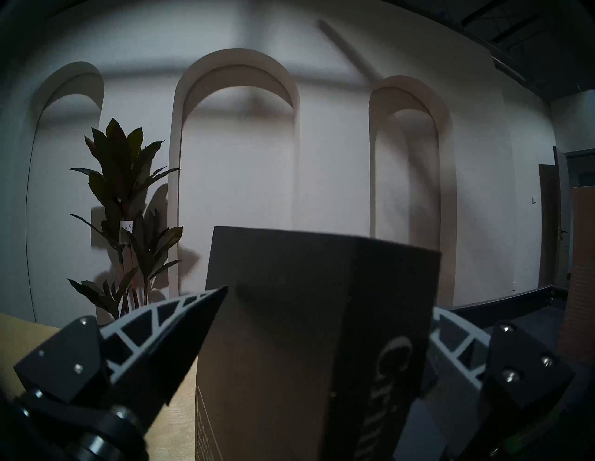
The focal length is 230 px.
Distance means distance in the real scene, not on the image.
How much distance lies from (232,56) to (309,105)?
64.4 cm

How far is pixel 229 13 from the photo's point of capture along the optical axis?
4.304ft

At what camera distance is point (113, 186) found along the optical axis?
1.01 m

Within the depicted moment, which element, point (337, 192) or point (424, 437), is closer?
point (424, 437)

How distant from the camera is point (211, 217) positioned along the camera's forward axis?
1527 mm

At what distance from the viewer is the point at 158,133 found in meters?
1.26

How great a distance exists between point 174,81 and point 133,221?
2.960 feet

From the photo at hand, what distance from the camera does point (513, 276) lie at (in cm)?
181.0

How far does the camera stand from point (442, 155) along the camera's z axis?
1.78 metres

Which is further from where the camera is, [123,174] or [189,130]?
[189,130]

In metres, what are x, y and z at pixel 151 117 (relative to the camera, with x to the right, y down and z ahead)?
(-0.875, -0.701, 1.252)

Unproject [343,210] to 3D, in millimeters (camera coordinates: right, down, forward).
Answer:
(326, -142, 1493)

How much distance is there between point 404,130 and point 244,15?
1509mm

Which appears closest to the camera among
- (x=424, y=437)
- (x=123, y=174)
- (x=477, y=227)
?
(x=424, y=437)

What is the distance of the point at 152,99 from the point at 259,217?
3.333 feet

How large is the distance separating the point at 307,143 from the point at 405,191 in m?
0.93

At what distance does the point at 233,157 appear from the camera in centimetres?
153.9

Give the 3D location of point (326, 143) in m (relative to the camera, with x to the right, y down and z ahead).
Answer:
(0.208, -0.585, 1.460)

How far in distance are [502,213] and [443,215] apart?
2.002 ft

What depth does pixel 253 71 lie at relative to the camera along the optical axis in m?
1.54

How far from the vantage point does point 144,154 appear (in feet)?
3.46

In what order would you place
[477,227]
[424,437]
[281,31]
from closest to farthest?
[424,437], [281,31], [477,227]

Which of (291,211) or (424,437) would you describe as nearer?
(424,437)
